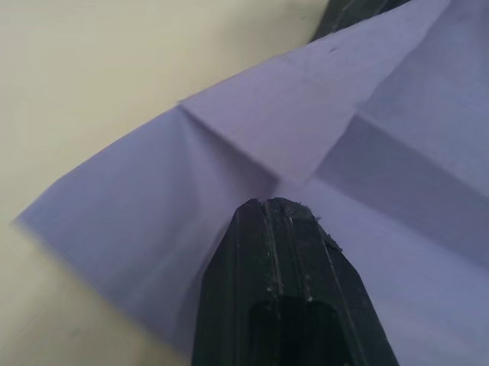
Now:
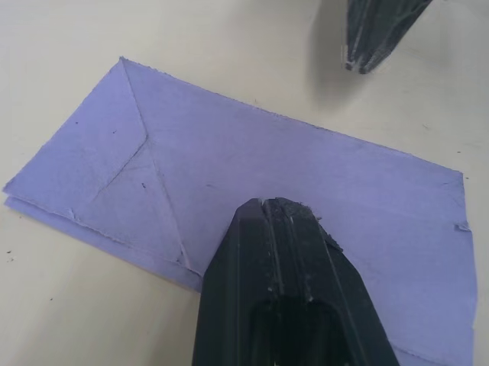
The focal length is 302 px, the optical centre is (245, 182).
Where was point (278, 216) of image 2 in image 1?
on the gripper
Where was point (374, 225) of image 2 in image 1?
hidden
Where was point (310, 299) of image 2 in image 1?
on the gripper
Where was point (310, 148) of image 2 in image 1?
hidden
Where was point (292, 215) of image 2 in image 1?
on the gripper
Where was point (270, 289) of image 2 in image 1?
on the gripper
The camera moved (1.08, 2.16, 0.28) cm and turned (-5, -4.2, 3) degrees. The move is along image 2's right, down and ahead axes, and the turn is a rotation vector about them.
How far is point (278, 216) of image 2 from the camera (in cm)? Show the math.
Match in image 1: it moves with the camera, so can't triangulate
Depth ≈ 7.5 cm
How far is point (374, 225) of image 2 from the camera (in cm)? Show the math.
Match in image 1: hidden, so can't triangulate
Depth ≈ 9.9 cm
